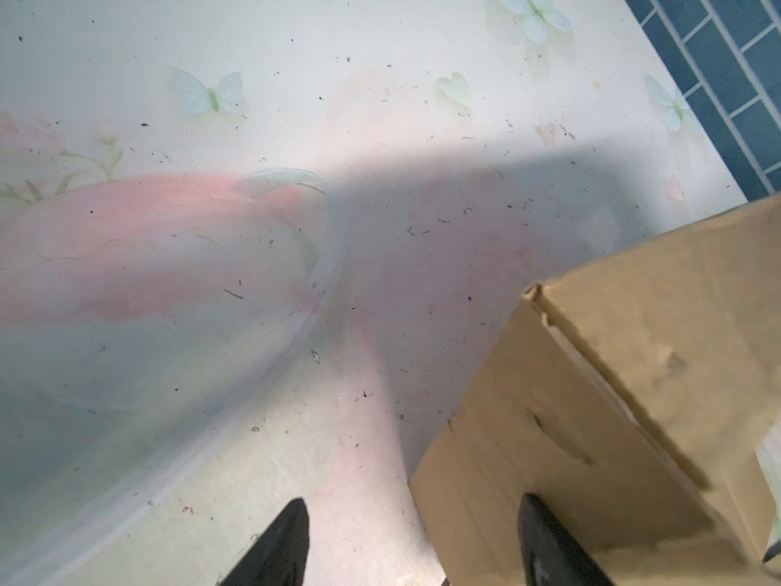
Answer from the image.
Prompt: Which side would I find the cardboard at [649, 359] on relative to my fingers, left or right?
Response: right

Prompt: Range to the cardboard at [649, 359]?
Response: 2.8 in

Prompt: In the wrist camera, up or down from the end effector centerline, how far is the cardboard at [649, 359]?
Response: up 1.9 in

